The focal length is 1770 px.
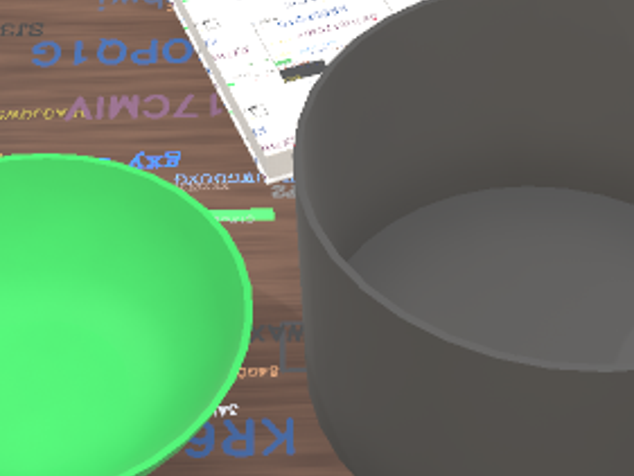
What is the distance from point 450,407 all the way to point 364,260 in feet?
0.524

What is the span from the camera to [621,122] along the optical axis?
73.9 cm

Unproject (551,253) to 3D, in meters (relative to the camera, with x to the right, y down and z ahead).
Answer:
(0.099, 0.007, 0.748)

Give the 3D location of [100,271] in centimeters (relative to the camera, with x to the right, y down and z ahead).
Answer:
(-8.9, 1.4, 72.9)

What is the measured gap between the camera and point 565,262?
0.744 metres

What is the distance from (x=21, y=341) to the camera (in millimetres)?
717

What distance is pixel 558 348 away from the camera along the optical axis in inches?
28.04

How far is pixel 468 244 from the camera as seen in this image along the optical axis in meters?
0.752

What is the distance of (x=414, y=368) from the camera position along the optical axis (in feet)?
1.945

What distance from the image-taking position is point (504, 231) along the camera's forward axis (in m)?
0.757

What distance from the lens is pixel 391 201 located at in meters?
0.752

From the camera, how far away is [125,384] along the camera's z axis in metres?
0.702

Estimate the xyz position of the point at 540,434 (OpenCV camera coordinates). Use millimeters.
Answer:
(74, 65, 589)
